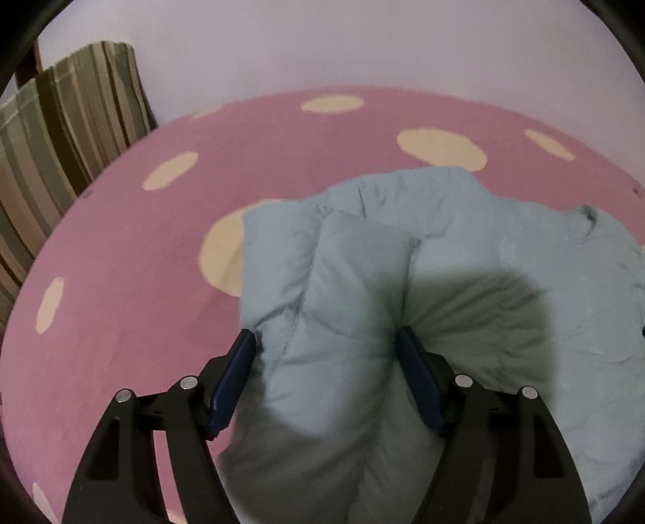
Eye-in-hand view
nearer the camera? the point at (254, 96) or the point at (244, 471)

The point at (244, 471).

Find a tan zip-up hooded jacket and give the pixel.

No tan zip-up hooded jacket visible.

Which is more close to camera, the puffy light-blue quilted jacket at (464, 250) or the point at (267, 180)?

The puffy light-blue quilted jacket at (464, 250).

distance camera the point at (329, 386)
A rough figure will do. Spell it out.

Four inches.

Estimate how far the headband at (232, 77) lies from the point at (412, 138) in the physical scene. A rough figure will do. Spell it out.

Not in view.

